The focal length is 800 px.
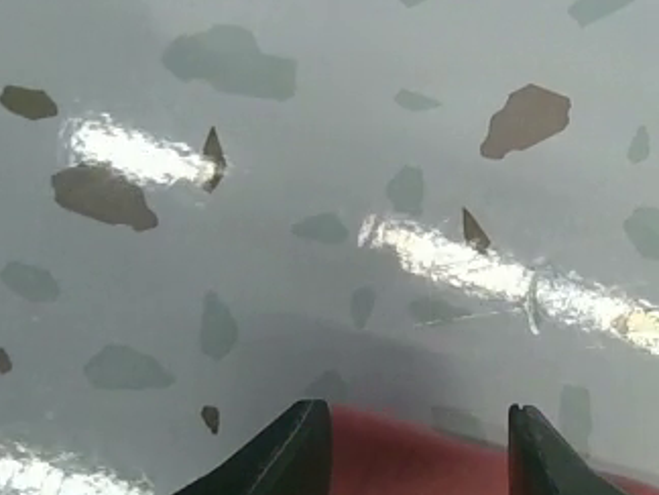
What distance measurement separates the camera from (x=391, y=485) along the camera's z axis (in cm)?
17.4

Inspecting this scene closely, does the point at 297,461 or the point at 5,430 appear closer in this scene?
the point at 297,461

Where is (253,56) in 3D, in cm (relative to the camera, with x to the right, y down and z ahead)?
(-1.5, -3.9, 16.9)

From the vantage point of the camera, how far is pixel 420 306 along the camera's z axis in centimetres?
17.3

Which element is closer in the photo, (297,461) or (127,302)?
(297,461)

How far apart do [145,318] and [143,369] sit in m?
0.011

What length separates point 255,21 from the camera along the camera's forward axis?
0.168 meters

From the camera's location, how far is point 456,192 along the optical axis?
172mm

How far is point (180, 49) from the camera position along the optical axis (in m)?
0.168

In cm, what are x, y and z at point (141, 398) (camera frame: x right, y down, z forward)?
(-3.8, 3.1, 17.1)

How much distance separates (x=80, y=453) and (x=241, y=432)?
32mm

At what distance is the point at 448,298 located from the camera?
6.81 inches

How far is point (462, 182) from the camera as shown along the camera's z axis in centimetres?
17.2

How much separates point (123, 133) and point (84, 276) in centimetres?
3.0

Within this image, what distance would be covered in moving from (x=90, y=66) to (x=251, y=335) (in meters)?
0.062

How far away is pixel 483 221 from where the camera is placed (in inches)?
6.79

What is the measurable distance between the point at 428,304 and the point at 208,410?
0.170 ft

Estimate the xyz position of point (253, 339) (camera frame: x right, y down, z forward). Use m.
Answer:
(-0.016, 0.019, 0.172)

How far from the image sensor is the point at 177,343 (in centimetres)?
17.1

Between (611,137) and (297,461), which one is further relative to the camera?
(611,137)

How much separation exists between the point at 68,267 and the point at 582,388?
0.113m
